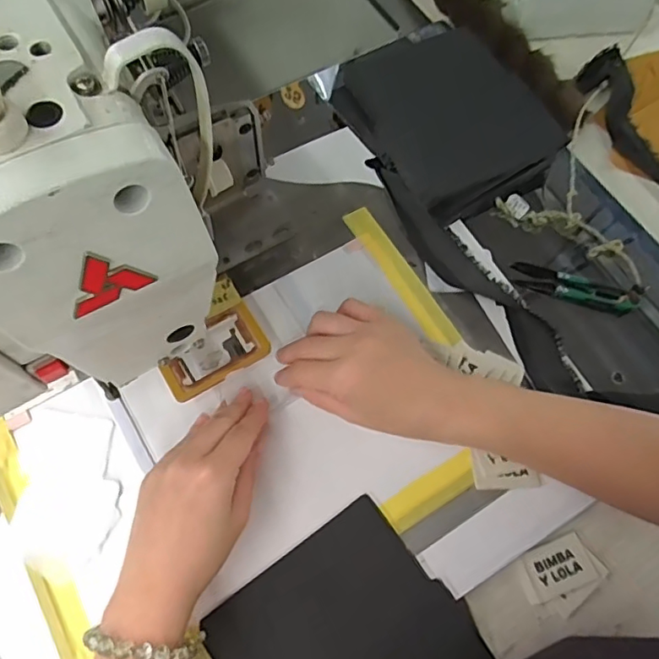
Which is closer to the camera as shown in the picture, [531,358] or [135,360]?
[135,360]

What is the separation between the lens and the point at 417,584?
38.0 cm

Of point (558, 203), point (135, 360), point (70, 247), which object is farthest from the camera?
point (558, 203)

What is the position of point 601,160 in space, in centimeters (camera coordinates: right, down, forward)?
(27.0, -16.8, 54.1)

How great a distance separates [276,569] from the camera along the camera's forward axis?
38.1 cm

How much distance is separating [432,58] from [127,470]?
45.5 cm

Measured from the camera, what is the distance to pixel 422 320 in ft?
1.49

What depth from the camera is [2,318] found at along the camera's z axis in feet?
0.72

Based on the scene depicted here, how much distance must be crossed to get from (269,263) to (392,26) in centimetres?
32.1

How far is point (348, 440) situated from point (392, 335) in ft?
0.31

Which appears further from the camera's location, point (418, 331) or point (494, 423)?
point (418, 331)

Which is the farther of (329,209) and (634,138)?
(634,138)

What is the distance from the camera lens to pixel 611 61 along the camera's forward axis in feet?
1.83

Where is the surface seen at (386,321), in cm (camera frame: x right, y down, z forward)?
(4.0, -0.6, 37.9)

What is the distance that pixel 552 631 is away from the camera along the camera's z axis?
387mm

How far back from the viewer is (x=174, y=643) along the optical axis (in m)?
0.30

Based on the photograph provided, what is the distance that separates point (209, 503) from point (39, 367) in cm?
12.3

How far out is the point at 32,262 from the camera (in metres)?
0.21

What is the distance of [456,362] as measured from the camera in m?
0.43

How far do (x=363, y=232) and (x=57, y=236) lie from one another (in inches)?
12.24

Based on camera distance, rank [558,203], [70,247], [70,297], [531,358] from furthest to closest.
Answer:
[558,203]
[531,358]
[70,297]
[70,247]

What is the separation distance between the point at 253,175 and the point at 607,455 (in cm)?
33.3

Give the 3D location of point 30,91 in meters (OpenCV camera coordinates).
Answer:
(-0.109, -0.087, 0.199)
